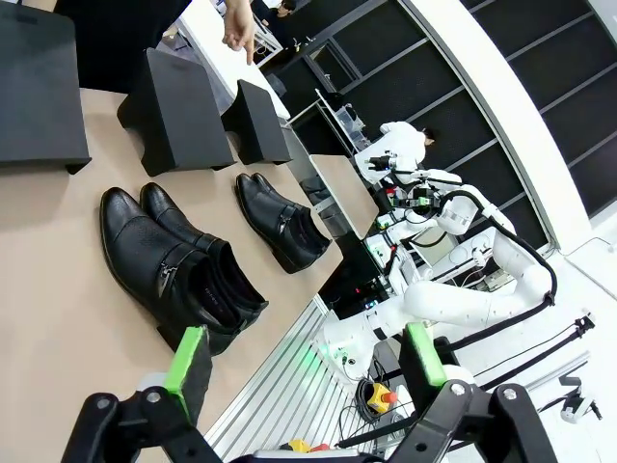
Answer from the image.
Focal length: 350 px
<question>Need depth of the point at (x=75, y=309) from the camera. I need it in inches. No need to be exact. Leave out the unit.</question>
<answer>13</answer>
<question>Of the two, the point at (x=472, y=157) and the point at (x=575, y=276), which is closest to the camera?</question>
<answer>point at (x=575, y=276)</answer>
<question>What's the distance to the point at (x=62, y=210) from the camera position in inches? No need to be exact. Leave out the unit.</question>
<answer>15</answer>
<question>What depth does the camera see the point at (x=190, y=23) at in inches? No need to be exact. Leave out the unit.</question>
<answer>46</answer>
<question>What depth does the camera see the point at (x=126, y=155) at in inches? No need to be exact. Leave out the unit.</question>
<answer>21</answer>
